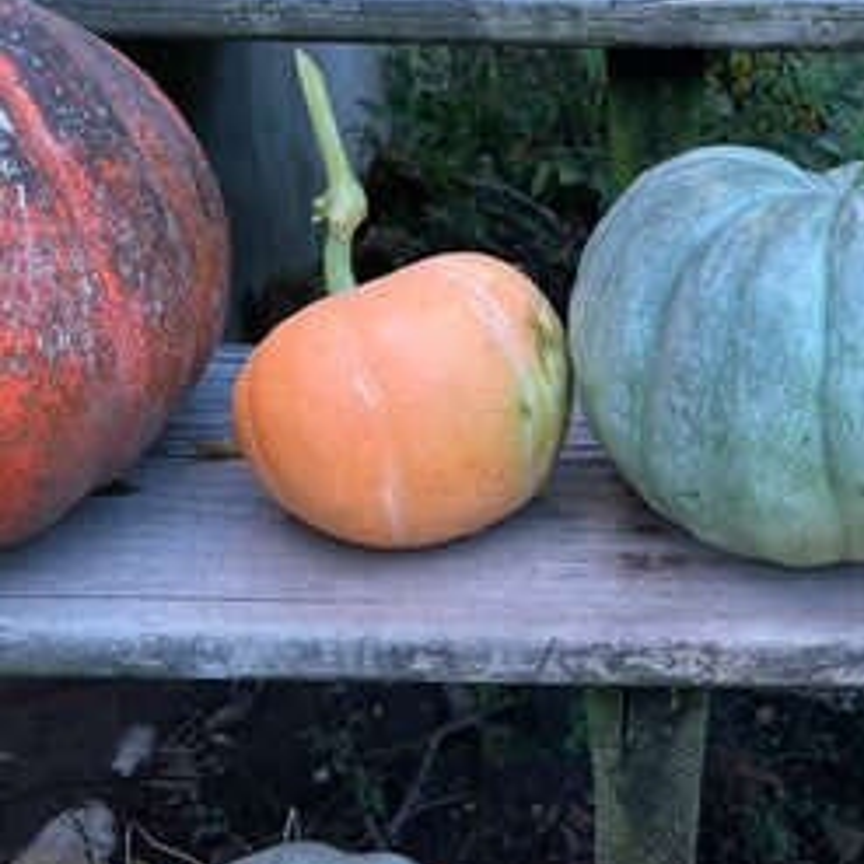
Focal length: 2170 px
Prompt: Check whether the orange pumpkin near x=404, y=386 measures more than 0.12 m from side to side. Yes or no?
Response: Yes.

Prompt: Estimate the curved green stem near x=341, y=180's real width, not how big it looks in the image. Give it in metres. Round it.
Response: 0.02 m.

Prompt: The length of the curved green stem near x=341, y=180 is what, in metres? Round it.
Response: 0.13 m.

Prompt: At what distance from the camera does the orange pumpkin near x=404, y=386 appear, in metres? Round it.
Response: 1.07 m.

Prompt: I need the length of the orange pumpkin near x=404, y=386. Give it in metres. Round it.
Response: 0.25 m.

